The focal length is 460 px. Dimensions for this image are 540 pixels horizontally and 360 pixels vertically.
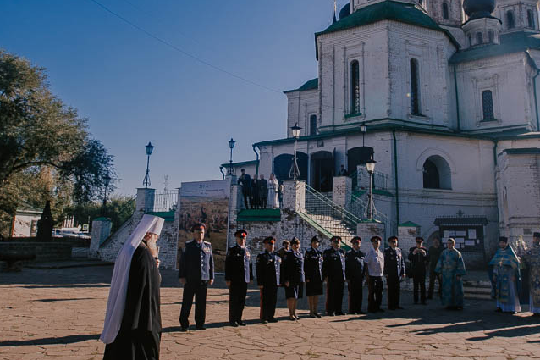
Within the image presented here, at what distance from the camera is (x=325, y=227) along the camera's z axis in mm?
17261

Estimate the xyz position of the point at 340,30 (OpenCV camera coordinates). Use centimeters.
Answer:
(449, -948, 2809)

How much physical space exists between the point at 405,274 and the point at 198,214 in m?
8.68

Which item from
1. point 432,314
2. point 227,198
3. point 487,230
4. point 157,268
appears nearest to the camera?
point 157,268

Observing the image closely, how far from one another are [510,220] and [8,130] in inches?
991

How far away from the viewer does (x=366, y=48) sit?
90.2ft

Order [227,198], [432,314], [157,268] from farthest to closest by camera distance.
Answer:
[227,198], [432,314], [157,268]

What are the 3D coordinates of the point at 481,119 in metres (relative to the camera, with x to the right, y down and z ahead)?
(13.51, -3.90, 28.50)

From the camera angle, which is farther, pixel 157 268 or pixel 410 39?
pixel 410 39

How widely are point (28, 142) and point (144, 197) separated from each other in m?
9.28

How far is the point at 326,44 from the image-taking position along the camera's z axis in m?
28.9

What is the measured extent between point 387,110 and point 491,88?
787 cm

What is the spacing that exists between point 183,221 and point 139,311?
592 inches

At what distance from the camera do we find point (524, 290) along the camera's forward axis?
10.7 meters

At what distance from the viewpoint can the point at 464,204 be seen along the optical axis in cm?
2454

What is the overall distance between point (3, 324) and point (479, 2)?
3557cm

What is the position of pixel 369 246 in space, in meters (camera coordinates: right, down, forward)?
(3.56, 2.28, 16.52)

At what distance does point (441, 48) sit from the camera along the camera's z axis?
27.9m

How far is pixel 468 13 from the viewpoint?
33790 millimetres

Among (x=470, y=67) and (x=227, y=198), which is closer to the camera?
(x=227, y=198)

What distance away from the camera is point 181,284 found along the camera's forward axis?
1466 cm

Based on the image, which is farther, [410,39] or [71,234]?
[71,234]

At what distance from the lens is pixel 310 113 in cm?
3418
